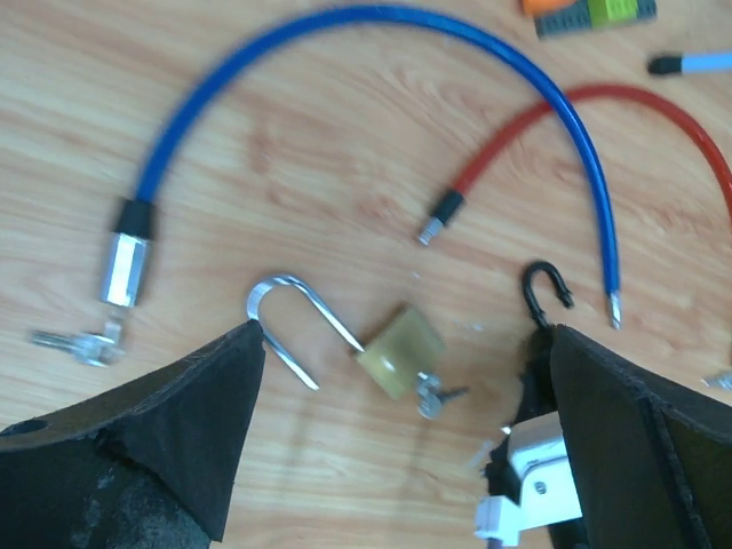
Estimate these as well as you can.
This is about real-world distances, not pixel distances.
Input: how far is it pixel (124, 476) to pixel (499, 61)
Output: About 15.2in apart.
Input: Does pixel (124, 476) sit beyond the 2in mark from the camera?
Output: Yep.
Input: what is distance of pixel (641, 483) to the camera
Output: Estimated at 3.4in.
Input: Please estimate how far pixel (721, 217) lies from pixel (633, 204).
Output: I get 4.9in.
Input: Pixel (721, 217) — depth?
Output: About 18.6in.
